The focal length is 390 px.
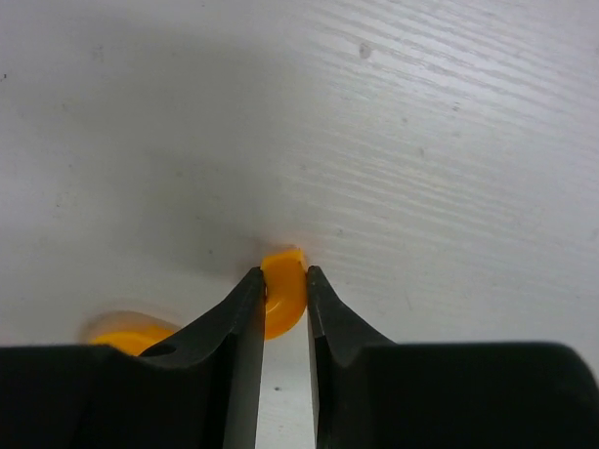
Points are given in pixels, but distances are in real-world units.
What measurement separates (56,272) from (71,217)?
0.027 meters

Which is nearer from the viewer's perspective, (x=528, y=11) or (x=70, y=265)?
(x=528, y=11)

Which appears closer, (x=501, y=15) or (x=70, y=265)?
(x=501, y=15)

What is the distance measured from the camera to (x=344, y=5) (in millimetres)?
125

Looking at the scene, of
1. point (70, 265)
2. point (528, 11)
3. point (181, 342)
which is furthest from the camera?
point (70, 265)

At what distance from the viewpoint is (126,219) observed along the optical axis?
0.149 meters

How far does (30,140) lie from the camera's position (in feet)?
0.451

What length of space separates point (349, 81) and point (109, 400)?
12.4 cm

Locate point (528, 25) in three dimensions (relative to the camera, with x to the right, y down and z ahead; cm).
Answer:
(7.7, -6.7, 12.8)

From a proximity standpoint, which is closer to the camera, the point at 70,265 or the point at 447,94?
the point at 447,94

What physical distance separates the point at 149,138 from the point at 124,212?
31mm

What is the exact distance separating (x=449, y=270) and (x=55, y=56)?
16.6 cm

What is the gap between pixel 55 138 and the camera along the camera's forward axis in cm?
13.8

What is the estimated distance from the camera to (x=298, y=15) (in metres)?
0.126

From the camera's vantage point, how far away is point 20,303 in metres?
0.161

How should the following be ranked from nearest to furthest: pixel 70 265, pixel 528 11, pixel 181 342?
pixel 181 342 < pixel 528 11 < pixel 70 265

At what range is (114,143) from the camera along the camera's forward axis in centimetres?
13.9

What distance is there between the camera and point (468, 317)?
0.552 feet

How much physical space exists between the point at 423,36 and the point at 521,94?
0.136 feet

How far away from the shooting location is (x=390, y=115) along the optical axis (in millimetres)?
138

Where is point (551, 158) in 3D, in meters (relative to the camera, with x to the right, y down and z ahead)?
(0.095, -0.025, 0.144)

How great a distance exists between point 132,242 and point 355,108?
0.327ft

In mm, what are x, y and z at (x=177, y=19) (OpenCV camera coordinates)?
(-40, -67, 125)
